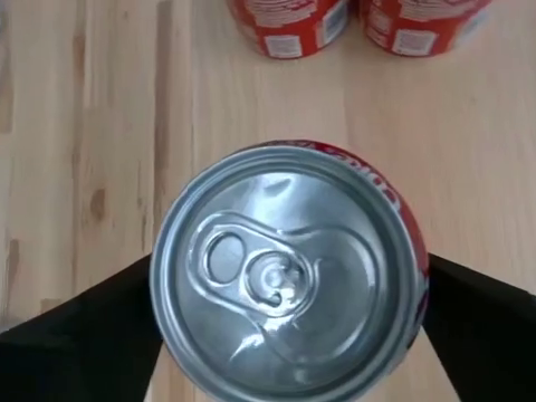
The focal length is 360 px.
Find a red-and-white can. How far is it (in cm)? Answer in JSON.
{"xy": [289, 27], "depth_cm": 16.4}
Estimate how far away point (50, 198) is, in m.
0.40
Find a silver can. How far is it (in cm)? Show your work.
Pixel: (289, 271)
Opposite edges: (151, 271), (427, 271)
Apparent span = 427 − 151 = 276 px
True span ≈ 6.0 cm
Depth = focal length × true span / apparent span = 360 × 6.0 / 276 = 7.8 cm
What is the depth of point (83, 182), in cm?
39.2
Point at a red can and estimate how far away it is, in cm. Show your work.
Pixel: (417, 28)
Opposite edges: (363, 28), (475, 28)
Apparent span = 475 − 363 = 112 px
True span ≈ 5.0 cm
Depth = focal length × true span / apparent span = 360 × 5.0 / 112 = 16.1 cm
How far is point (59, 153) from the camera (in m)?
0.40
